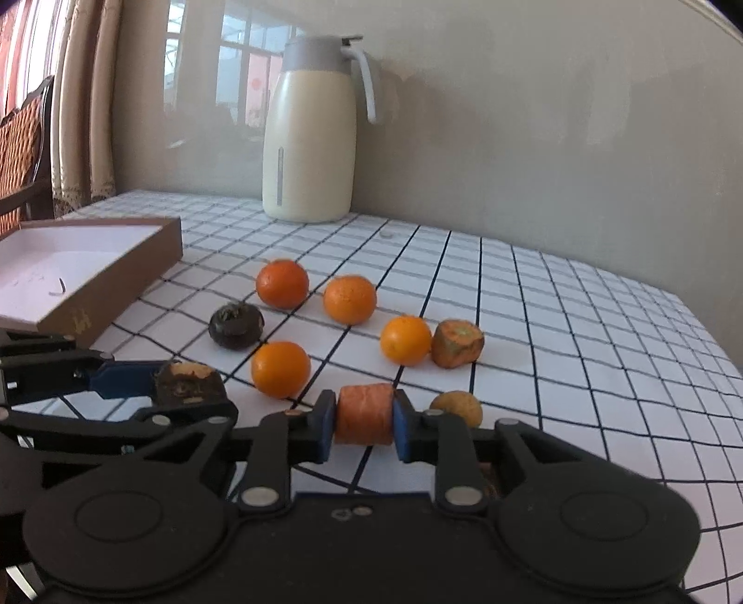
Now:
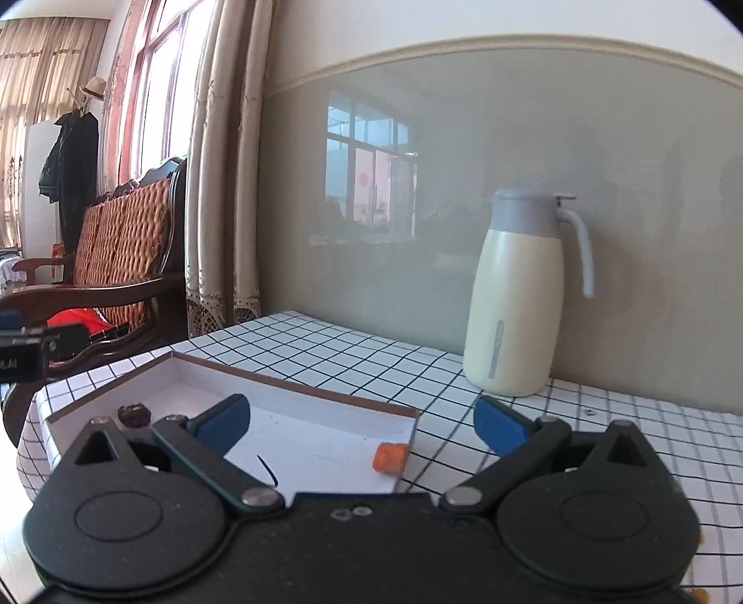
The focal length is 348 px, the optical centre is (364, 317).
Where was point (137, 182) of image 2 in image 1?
[19, 108]
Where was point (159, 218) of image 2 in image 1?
[32, 132]
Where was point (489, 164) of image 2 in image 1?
[300, 27]
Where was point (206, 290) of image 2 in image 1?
[66, 184]
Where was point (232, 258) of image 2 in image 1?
[88, 151]
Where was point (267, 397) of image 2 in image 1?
[79, 238]
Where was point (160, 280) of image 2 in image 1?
[32, 186]
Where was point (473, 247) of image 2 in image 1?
hidden
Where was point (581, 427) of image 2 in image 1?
[369, 244]
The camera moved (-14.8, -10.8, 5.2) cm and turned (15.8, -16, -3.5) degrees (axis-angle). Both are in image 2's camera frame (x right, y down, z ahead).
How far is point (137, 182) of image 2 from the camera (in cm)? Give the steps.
In image 1: (19, 108)
Lens distortion: too large to triangulate
Estimated depth ≈ 117.3 cm
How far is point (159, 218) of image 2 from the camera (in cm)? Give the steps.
In image 1: (32, 132)
Lens distortion: too large to triangulate
Estimated depth ≈ 84.1 cm
